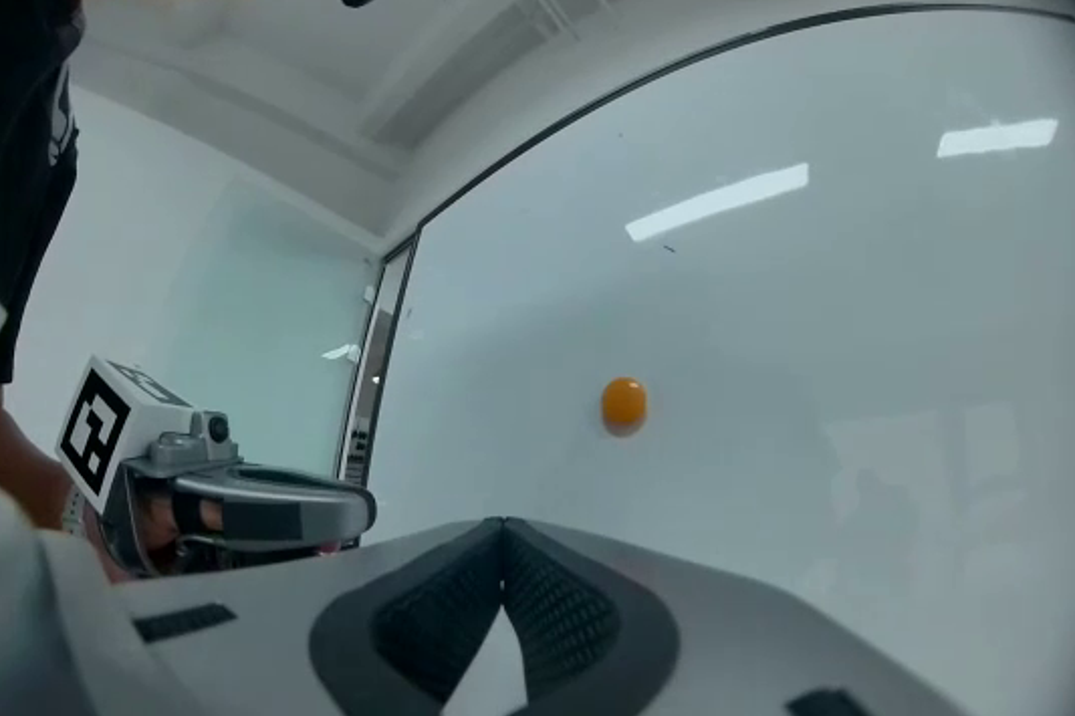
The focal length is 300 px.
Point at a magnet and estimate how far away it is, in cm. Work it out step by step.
Pixel: (624, 402)
Edge pixels: (625, 378), (625, 434)
Size in pixels = 434 - 378 = 56 px
Actual size ≈ 3.8 cm
Depth = focal length · actual size / size in pixels = 300 · 3.8 / 56 = 20.4 cm
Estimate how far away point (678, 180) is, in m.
0.213
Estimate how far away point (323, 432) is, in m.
1.332
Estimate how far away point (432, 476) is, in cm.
32.4
